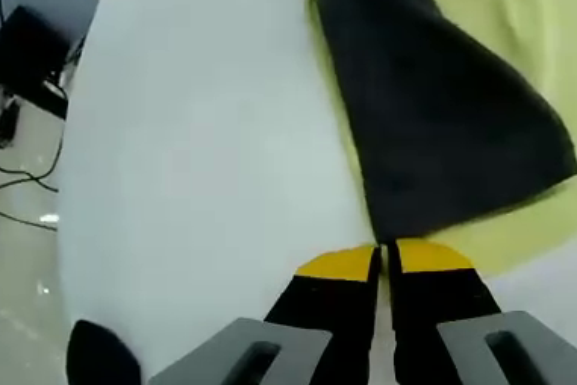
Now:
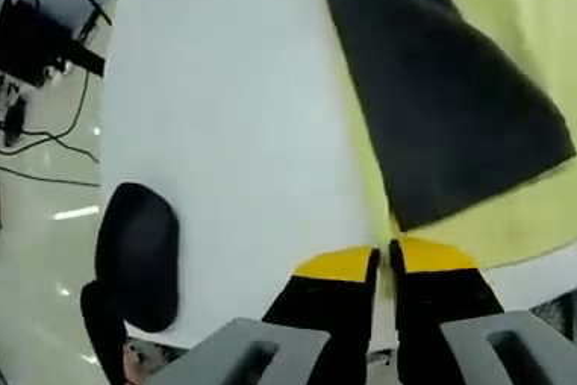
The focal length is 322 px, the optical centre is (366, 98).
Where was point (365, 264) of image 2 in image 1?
on the gripper
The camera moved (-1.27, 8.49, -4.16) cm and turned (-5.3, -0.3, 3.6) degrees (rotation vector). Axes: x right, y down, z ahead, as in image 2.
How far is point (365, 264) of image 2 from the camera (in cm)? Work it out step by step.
In image 1: it moves with the camera, so can't triangulate
Estimated depth ~ 9.2 cm
